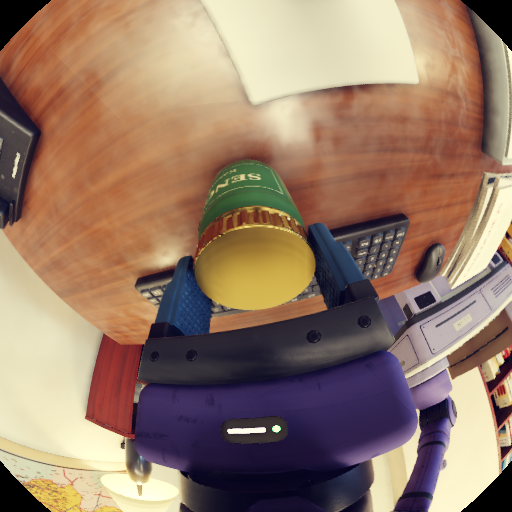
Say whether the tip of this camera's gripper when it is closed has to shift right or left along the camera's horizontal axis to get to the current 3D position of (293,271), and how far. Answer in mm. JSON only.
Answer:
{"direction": "right", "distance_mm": 24}

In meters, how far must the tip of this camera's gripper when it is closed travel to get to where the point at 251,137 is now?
0.124

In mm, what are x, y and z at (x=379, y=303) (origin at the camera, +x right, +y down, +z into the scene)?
(725, 279, 980)

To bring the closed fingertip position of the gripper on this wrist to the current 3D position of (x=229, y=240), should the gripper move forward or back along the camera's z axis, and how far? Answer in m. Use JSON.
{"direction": "back", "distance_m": 0.032}

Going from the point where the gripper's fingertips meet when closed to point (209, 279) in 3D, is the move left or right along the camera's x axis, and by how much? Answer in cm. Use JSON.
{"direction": "left", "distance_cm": 2.8}

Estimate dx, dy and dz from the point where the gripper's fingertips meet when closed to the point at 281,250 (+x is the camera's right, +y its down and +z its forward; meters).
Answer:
(0.015, -0.007, -0.025)

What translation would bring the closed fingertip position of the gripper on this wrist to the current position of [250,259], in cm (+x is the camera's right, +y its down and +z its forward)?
(-0.2, -0.2, -2.2)

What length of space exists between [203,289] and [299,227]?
0.071 metres

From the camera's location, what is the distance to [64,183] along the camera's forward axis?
15.8 cm

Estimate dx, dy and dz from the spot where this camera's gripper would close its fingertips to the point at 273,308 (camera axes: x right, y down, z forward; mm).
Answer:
(34, 97, 239)

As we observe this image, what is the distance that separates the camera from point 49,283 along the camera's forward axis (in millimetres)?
279

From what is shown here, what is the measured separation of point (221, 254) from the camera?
0.105 metres

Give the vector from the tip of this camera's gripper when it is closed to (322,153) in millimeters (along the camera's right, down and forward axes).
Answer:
(71, -112, 50)

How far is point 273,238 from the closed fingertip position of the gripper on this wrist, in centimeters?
3.5

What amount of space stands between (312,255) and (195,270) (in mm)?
68

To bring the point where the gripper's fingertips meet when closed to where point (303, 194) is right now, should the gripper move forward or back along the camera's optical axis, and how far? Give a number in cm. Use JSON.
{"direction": "forward", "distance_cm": 8.3}

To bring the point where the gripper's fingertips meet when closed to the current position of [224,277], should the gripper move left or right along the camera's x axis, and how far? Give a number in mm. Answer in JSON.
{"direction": "left", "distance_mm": 18}

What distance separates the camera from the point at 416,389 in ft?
1.238

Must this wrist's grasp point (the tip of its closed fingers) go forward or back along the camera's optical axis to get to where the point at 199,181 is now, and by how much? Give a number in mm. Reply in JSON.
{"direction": "forward", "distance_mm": 62}

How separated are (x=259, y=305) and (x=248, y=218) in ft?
0.227
